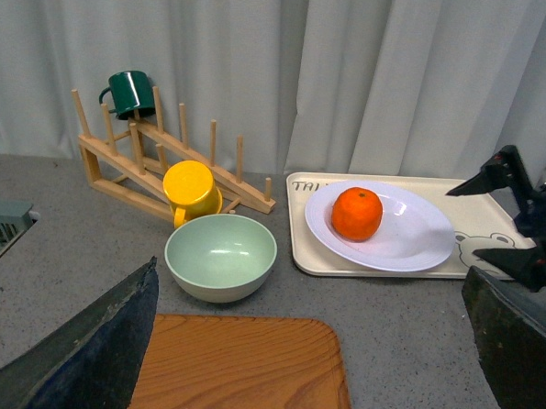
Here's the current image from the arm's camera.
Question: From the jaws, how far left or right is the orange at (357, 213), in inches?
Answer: My estimate is 4.2 inches right.

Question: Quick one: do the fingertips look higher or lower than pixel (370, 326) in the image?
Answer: In the image, the fingertips appear higher than pixel (370, 326).

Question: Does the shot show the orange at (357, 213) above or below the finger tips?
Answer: In the shot, the orange at (357, 213) is above the finger tips.

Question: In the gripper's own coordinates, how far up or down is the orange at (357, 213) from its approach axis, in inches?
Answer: Move the gripper 7.7 inches down.

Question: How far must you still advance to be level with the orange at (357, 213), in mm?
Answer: 367 millimeters forward.

